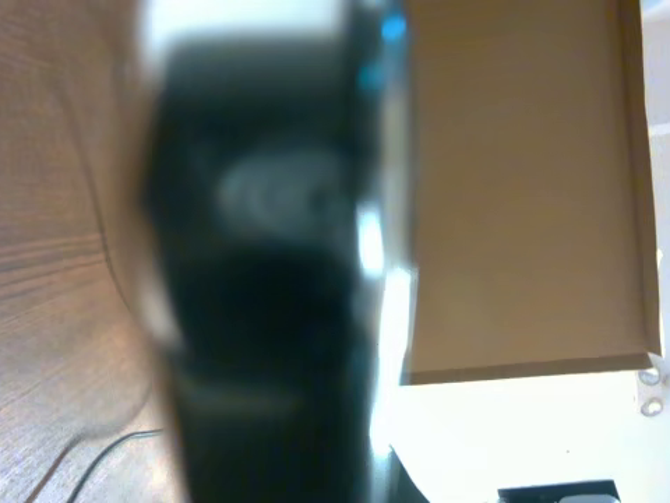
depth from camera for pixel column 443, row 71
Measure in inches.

34.7 in

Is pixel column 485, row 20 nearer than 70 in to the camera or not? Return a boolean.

true

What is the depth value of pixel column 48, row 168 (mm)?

371 mm

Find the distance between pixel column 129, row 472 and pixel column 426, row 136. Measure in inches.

29.5 in

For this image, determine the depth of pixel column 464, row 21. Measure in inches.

34.1 in

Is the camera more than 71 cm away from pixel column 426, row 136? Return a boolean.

true

